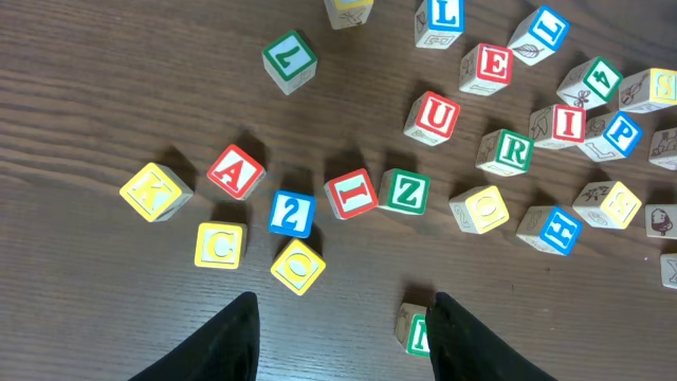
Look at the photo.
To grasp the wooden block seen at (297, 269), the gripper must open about 31 millimeters.
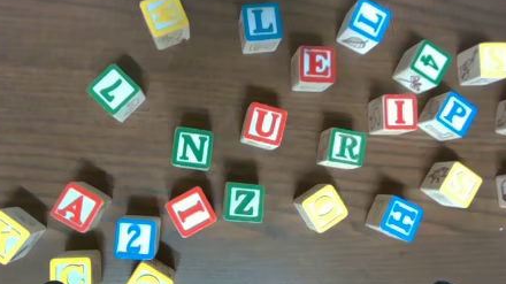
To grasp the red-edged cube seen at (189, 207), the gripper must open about 31 millimeters.
